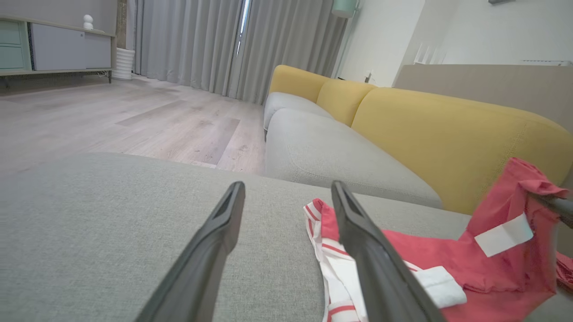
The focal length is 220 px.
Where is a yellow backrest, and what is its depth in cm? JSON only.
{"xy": [452, 137], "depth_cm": 79.3}
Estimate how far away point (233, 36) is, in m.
3.174
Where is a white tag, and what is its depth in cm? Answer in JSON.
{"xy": [512, 233], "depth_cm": 22.8}
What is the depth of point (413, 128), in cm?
100.8
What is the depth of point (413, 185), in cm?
71.4
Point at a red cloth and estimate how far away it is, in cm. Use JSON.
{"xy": [506, 281], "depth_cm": 25.0}
